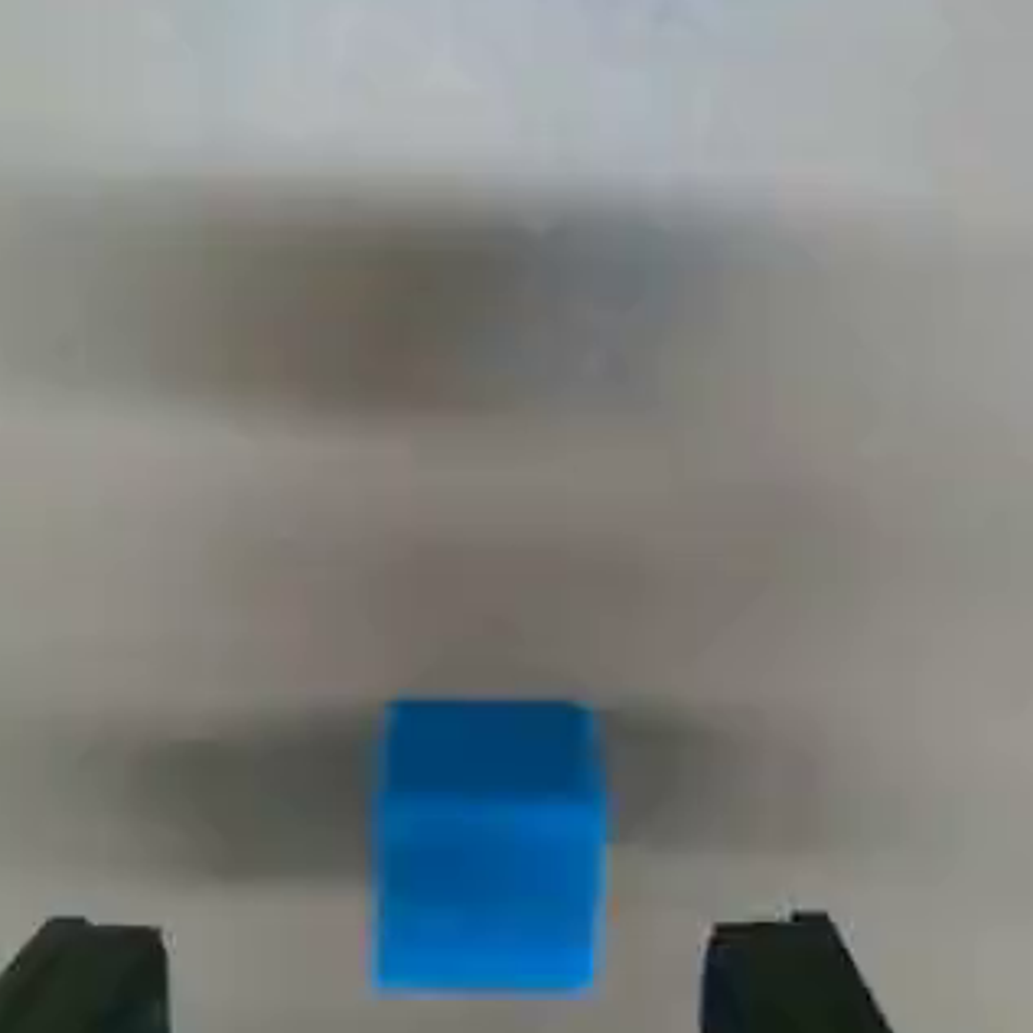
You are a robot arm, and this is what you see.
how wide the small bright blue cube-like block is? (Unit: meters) 0.034 metres
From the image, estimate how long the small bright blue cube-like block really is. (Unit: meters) 0.047 metres
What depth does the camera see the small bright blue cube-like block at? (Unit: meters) 0.191 metres
